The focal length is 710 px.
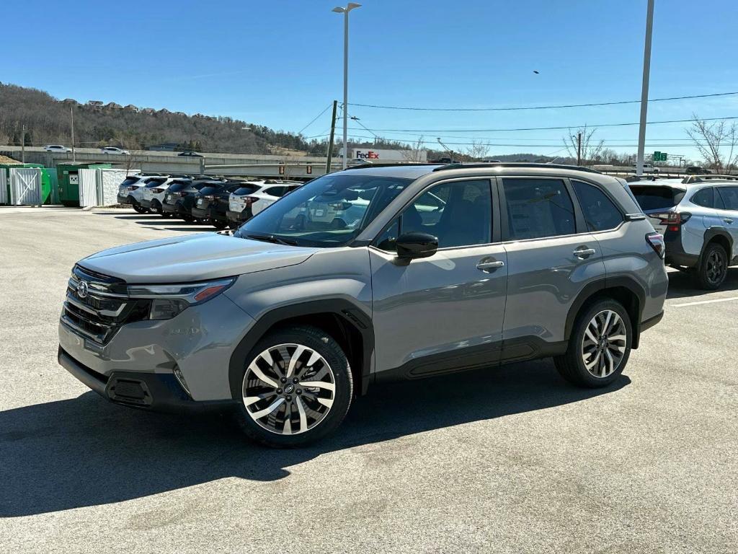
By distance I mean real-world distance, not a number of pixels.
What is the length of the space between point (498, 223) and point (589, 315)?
3.90 ft

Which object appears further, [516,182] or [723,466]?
[516,182]

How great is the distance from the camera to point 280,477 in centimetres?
410

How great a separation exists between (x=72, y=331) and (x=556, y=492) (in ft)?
10.2

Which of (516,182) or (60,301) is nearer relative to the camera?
(516,182)

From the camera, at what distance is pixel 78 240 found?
711 inches

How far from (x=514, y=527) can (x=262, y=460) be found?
159 cm

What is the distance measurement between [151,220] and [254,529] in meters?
25.9

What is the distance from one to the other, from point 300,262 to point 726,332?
19.8ft

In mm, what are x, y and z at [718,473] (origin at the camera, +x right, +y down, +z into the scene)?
(2112, 1185, 4277)

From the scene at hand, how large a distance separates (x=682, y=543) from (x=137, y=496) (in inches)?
110

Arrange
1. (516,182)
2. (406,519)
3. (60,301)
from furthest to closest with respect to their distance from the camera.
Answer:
(60,301)
(516,182)
(406,519)

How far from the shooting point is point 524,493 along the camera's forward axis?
395 centimetres

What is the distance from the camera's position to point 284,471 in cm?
418

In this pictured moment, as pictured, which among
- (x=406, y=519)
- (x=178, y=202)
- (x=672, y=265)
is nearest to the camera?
(x=406, y=519)

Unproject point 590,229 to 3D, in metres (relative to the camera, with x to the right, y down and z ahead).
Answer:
(1.85, -0.40, 5.91)

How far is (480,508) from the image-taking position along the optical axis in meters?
3.74

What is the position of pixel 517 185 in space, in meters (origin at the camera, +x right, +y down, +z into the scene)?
(1.16, -0.71, 5.54)

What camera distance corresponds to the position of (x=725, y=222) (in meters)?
11.5

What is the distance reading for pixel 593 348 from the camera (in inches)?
232

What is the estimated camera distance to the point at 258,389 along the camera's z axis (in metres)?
4.34

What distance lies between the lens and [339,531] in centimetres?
348

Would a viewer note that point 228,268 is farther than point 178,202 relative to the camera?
No
